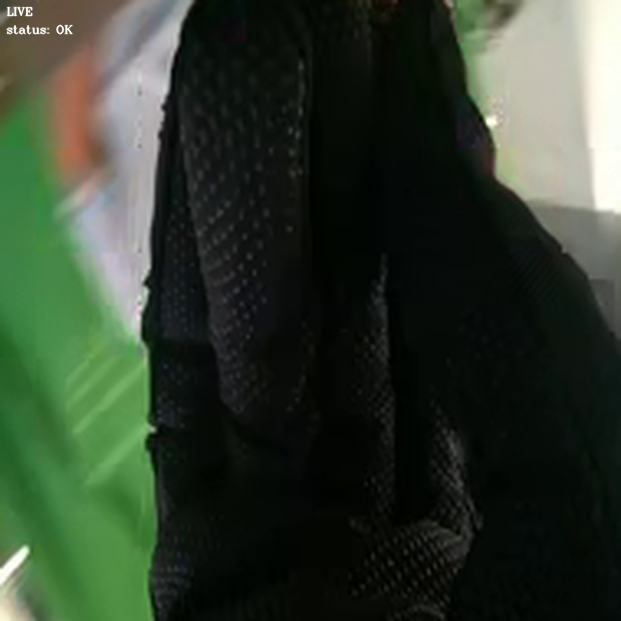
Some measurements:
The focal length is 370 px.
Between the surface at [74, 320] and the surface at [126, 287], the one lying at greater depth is the surface at [74, 320].
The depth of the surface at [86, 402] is 102.3 cm.
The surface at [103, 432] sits 105.6 cm from the camera.
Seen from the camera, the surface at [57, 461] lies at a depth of 100.9 cm.
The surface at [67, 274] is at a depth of 95.5 cm.
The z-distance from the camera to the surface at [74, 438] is 102.1 cm.
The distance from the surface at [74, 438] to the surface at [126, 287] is 43.7 cm.
